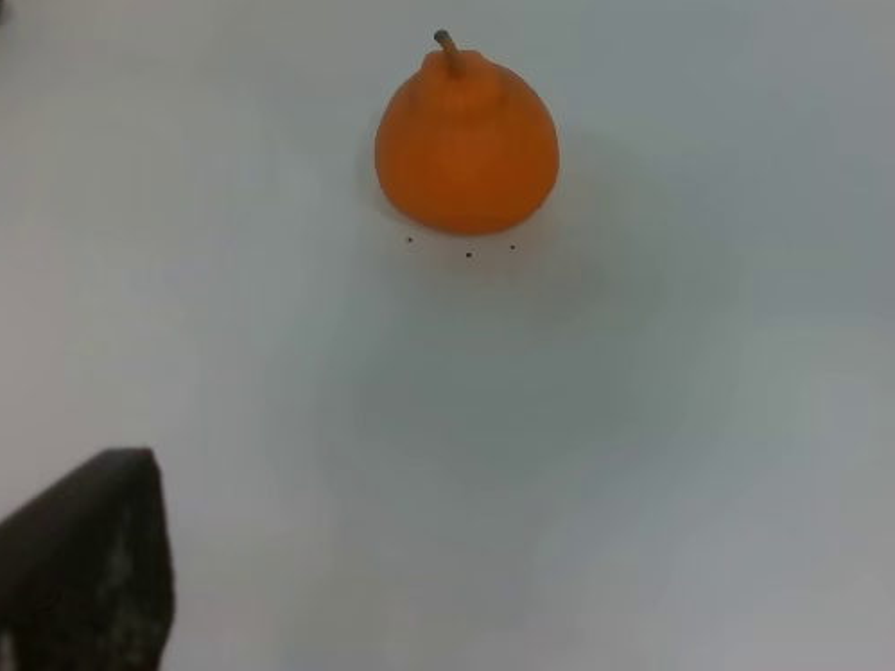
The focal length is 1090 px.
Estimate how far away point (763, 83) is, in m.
0.59
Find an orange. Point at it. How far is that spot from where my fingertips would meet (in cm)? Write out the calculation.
Where the fingertips would meet: pixel (550, 514), depth ~ 12.0 cm
Orange: pixel (467, 144), depth ~ 45.8 cm
Forward = object depth - fingertip depth = 45.8 - 12.0 = 33.8 cm
Right of the fingertips ~ -2.8 cm
Down from the fingertips ~ -7.1 cm
Straight-line distance = sqrt(forward**2 + right**2 + down**2) = sqrt(33.8**2 + (-2.8)**2 + (-7.1)**2) = 34.7 cm
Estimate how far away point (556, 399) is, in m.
0.45
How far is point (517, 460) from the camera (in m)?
0.43
